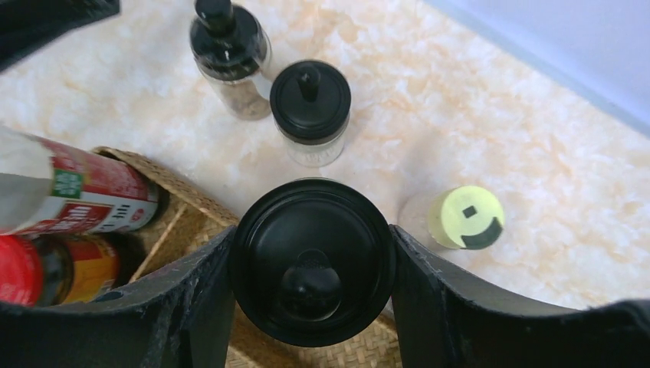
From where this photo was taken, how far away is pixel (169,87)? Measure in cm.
The depth is 36.7 cm.

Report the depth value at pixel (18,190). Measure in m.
It's about 0.180 m away.

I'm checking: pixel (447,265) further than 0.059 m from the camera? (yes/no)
yes

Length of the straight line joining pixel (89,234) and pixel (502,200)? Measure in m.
0.399 m or so.

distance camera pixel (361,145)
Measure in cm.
35.8 cm.

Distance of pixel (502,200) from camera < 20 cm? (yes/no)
no

